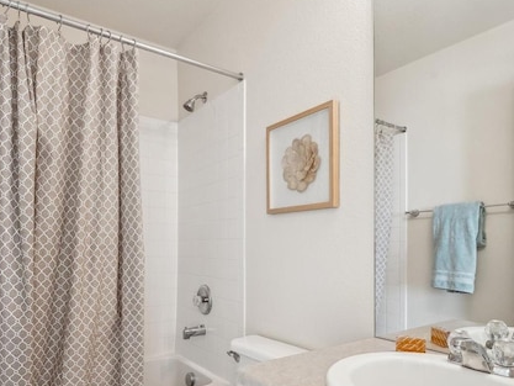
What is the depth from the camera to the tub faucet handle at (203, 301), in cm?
209.4
